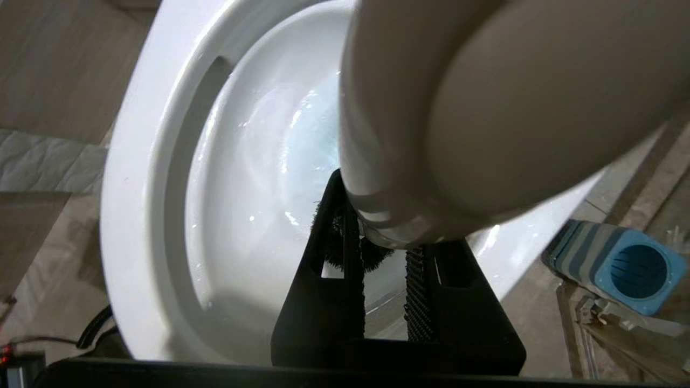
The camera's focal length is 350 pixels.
How far is pixel [246, 143] from where the picture was taken?
approximately 39.9 cm
How much distance separates the camera from pixel [157, 59]?
approximately 28.4 cm
Could you estimate how far pixel [644, 340] is from the camera?
approximately 50.4 cm
How far into the scene is pixel [115, 61], counting from the camera?
approximately 65.1 cm
